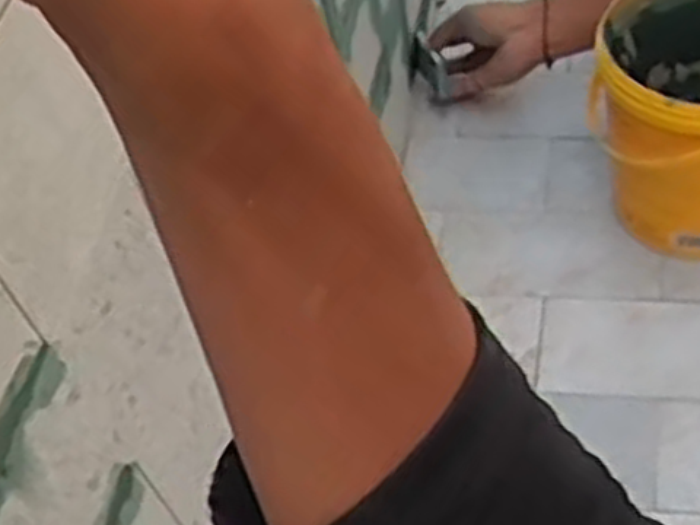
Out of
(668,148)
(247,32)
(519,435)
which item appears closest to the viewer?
(247,32)

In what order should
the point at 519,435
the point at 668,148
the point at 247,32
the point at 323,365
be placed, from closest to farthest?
the point at 247,32 → the point at 323,365 → the point at 519,435 → the point at 668,148

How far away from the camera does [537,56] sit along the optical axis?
1004mm

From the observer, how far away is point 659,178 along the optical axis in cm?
84.4

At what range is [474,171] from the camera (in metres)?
1.040

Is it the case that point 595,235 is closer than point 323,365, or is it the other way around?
point 323,365

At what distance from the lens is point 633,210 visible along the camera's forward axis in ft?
2.933

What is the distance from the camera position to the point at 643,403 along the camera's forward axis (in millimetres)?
838

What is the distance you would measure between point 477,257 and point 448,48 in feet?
0.747

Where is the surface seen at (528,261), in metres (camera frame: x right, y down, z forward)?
(0.164, -0.001, 0.958)

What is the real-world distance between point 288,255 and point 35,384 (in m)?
0.244

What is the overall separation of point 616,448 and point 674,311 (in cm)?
14.5

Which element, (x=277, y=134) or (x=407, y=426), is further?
(x=407, y=426)

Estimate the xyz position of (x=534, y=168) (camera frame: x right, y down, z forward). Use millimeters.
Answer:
(178, -91, 1011)

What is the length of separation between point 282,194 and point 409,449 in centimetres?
6.5

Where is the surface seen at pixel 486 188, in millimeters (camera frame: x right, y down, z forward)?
(132, -71, 1018)

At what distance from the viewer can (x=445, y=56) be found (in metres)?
1.077

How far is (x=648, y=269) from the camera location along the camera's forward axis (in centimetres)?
91.9

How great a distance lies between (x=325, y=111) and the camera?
0.620ft

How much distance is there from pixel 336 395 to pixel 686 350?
698 millimetres

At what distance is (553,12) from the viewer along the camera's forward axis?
39.58 inches

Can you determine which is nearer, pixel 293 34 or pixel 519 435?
pixel 293 34

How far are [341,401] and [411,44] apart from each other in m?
0.914
